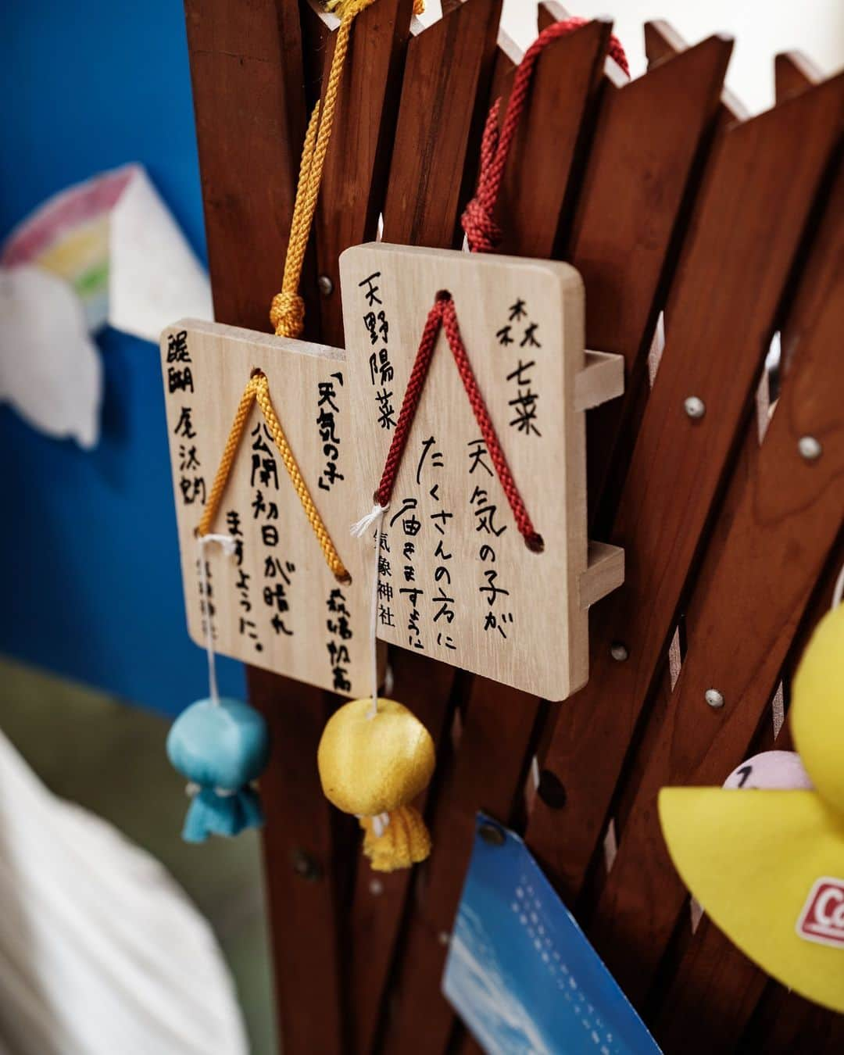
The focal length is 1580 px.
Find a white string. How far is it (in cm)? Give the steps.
Pixel: (373, 614)
Endpoints: (371, 717), (376, 502)
Size in pixels = √((376 - 371)² + (717 - 502)²) = 215 px
True size ≈ 6.6 cm
Depth = focal length · true size / size in pixels = 1580 · 6.6 / 215 = 48.5 cm
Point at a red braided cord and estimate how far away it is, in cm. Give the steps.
Pixel: (442, 304)
Endpoints: (388, 502), (543, 30)
Size in pixels = √((543 - 388)² + (502 - 30)²) = 497 px
True size ≈ 14.2 cm
Depth = focal length · true size / size in pixels = 1580 · 14.2 / 497 = 45.1 cm
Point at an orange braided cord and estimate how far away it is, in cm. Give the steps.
Pixel: (289, 462)
Endpoints: (238, 403), (337, 578)
Size in pixels = √((337 - 238)² + (578 - 403)²) = 201 px
True size ≈ 6.5 cm
Depth = focal length · true size / size in pixels = 1580 · 6.5 / 201 = 51.1 cm
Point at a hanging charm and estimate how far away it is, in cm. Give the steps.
Pixel: (482, 436)
Endpoints: (498, 678), (540, 35)
Size in pixels = √((540 - 498)² + (678 - 35)²) = 644 px
True size ≈ 18.5 cm
Depth = focal length · true size / size in pixels = 1580 · 18.5 / 644 = 45.4 cm
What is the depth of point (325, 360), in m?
0.485
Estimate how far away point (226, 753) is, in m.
0.563
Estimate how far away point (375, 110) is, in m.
0.478
